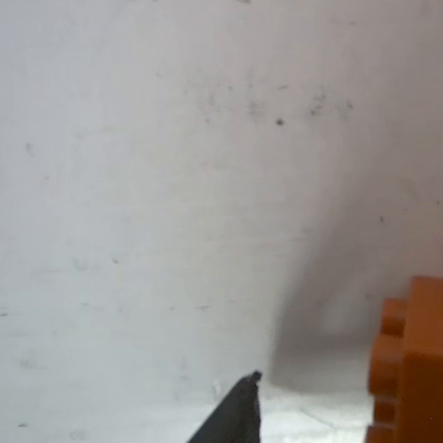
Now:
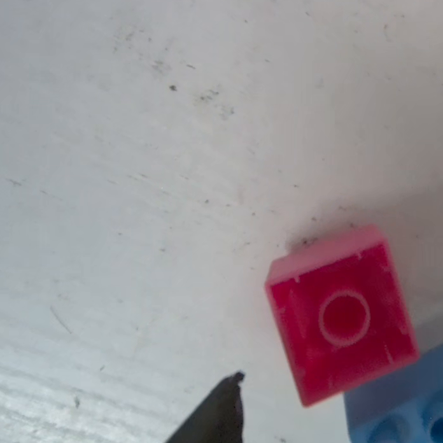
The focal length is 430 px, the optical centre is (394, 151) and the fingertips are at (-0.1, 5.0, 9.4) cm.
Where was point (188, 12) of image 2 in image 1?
[246, 31]
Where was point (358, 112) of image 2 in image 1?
out of view
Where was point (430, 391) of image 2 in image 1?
out of view
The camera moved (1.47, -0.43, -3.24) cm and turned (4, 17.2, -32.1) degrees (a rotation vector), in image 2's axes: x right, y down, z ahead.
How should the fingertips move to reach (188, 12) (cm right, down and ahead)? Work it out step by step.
Same point in image 1: (246, 31)
Lens distortion: small
Without the rotation = (246, 31) rotated by (-4, -17.2, 32.1) degrees = (188, -56)
Shift in y = -56 - 12 = -68 px
Pixels from centre = -56 - 151 = -207 px
Depth = (focal length · move down - pixels from centre · move ahead) / shift = (430 · (-0.43) - (-207) · (-3.24)) / (-68) = (-184.9 - 670.68) / (-68) = -855.58 / (-68) = 12.6 cm
Right of the camera ≈ -6.1 cm
Down from the camera ≈ -3.8 cm
From the fingertips = (right, down, depth) - fingertips = (-6.1, -3.8, 12.6) - (-0.1, 5.0, 9.4) = (-6.0, -8.8, 3.2) cm
If I closed now, would that point be between the fingertips? no
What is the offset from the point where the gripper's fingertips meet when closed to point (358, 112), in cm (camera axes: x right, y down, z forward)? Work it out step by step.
Same point in image 1: out of view, so can't triangulate
Estimated depth ≈ 13.0 cm
Right of the camera = (x - centre x) · depth / focal length = (358 - 394) · 13.0 / 430 = -1.1 cm
Down from the camera = (y - centre y) · depth / focal length = (112 - 151) · 13.0 / 430 = -1.2 cm
From the fingertips = (right, down, depth) - fingertips = (-1.1, -1.2, 13.0) - (-0.1, 5.0, 9.4) = (-1.0, -6.2, 3.6) cm
If I closed now, would that point be between the fingertips? no
